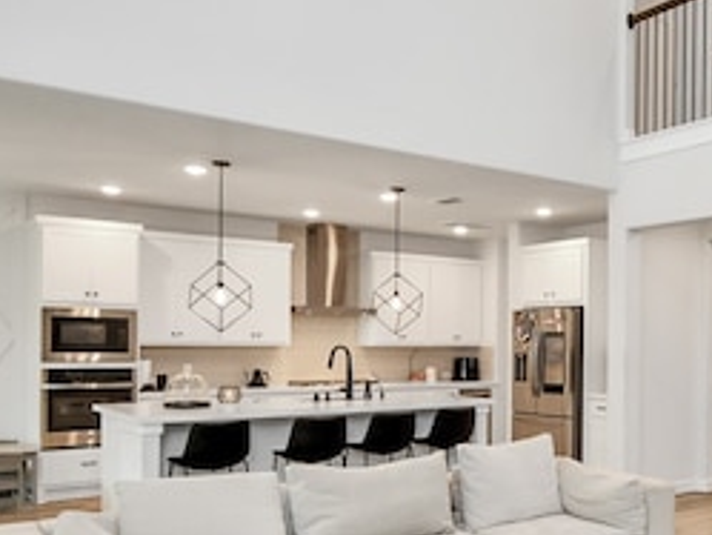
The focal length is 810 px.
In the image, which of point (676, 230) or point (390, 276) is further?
point (390, 276)

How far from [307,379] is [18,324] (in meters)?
2.92

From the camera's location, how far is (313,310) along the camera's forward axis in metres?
8.90

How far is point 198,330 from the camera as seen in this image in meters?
7.95

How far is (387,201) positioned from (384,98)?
2272 millimetres

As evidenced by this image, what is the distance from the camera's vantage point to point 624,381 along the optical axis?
6243mm

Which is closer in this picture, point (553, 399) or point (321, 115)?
point (321, 115)

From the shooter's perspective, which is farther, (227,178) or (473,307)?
(473,307)

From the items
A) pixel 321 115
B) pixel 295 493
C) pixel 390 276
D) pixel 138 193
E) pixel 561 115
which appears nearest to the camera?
pixel 295 493

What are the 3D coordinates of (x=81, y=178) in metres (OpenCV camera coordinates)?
(-2.08, -0.66, 6.88)

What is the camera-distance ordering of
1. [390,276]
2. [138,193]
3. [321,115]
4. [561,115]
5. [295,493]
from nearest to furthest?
1. [295,493]
2. [321,115]
3. [561,115]
4. [138,193]
5. [390,276]

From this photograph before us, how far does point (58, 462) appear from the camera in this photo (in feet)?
22.8

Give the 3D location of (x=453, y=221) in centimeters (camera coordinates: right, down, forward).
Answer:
(108, -47, 864)

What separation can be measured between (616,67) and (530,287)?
252 centimetres

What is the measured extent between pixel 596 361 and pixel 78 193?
485 centimetres

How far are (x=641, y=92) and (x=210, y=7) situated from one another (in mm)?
3532

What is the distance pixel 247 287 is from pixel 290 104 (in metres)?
3.47

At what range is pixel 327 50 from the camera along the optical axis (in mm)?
5138

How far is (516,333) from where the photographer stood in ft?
27.2

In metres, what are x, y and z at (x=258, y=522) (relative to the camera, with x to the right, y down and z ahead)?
(-0.39, 1.09, 3.48)

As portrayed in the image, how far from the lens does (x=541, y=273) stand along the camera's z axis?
8013 mm

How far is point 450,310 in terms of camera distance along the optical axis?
30.8 ft

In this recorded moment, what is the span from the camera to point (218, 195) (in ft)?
24.8
